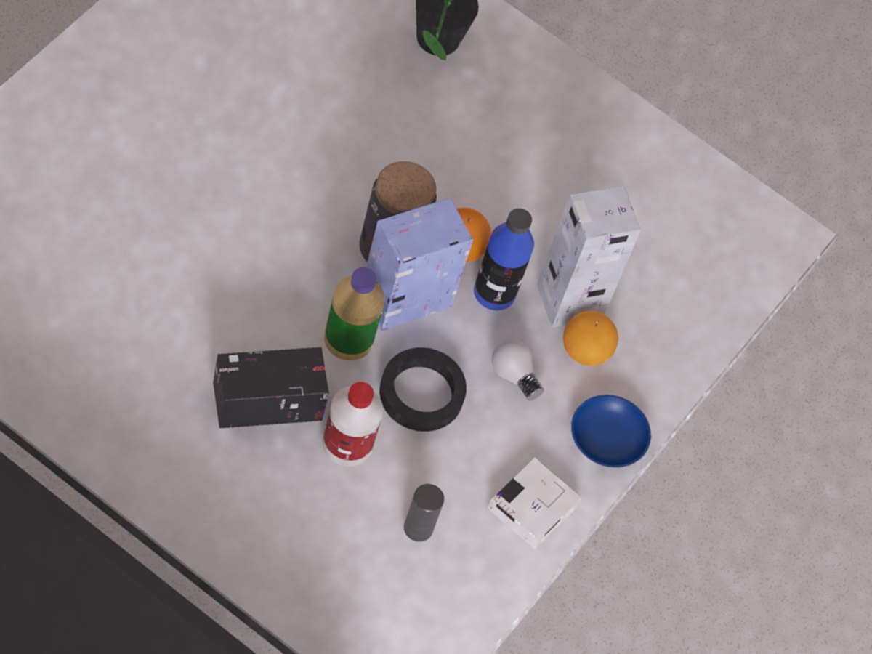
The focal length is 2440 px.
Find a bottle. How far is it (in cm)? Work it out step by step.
Position in the image: (354, 315)
Opposite edges: (331, 307), (379, 319)
Size in pixels = √((379 - 331)² + (319 - 307)²) = 49 px
Actual size ≈ 6.1 cm
Distance = focal length · actual size / size in pixels = 2440 · 6.1 / 49 = 303.8 cm
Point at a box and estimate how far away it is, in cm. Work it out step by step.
Position in the image: (419, 261)
Opposite edges: (376, 276), (470, 246)
Size in pixels = √((470 - 376)² + (276 - 246)²) = 99 px
Actual size ≈ 12.5 cm
Distance = focal length · actual size / size in pixels = 2440 · 12.5 / 99 = 308.1 cm
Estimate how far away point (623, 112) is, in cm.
331.3
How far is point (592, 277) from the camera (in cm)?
303.3
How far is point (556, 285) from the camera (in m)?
3.078
